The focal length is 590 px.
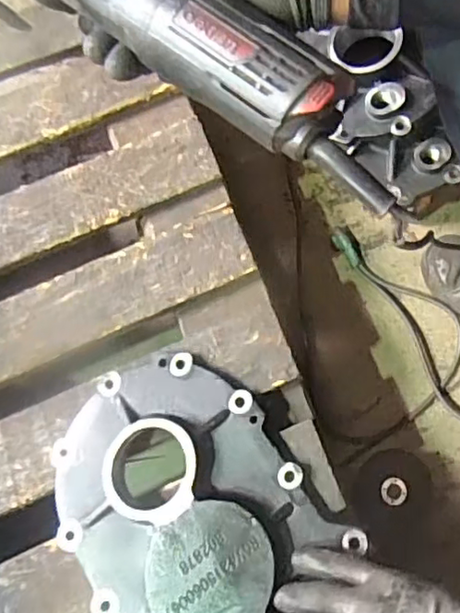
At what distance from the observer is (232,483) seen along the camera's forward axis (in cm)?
61.1

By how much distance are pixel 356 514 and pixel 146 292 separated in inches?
13.54

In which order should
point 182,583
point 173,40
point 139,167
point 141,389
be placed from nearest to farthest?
point 173,40
point 182,583
point 141,389
point 139,167

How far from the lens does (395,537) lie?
0.689 meters

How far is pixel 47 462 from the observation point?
66.4cm

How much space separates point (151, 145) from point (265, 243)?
0.642 ft

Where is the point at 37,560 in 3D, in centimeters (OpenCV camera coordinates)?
(-16.9, 22.6, 64.1)

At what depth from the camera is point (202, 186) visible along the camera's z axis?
0.705 meters

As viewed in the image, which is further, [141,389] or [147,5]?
[141,389]

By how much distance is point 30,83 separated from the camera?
0.772 metres

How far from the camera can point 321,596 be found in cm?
51.2

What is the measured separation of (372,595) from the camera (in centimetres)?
50.0

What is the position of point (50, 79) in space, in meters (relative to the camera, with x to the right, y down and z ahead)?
(-0.222, -0.293, 0.767)

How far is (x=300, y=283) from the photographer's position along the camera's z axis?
0.797 m

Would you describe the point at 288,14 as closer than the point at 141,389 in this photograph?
Yes

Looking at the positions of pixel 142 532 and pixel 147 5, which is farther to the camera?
pixel 142 532

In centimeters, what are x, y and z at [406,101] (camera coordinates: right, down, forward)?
(19.8, -23.3, 62.1)

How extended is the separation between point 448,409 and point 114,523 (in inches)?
14.94

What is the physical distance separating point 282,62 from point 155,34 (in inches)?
2.89

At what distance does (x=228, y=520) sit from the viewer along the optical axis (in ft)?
1.871

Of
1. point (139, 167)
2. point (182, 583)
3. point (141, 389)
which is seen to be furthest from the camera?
point (139, 167)

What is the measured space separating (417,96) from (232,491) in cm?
45.5

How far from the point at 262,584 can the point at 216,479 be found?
10.3cm
